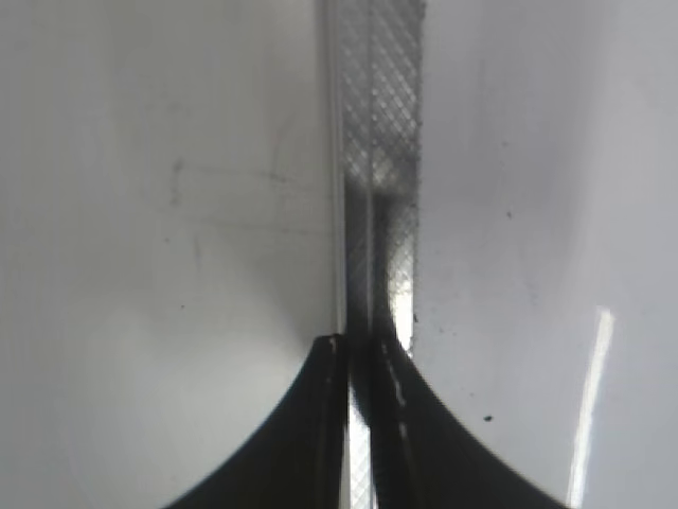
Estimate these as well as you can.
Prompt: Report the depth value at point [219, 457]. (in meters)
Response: 0.136

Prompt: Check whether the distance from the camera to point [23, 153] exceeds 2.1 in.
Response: yes

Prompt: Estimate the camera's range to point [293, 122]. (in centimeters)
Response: 11.1

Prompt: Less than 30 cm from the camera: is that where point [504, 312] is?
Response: yes

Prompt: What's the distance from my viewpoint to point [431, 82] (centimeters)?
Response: 10.9

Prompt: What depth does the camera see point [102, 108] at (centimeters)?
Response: 10.6

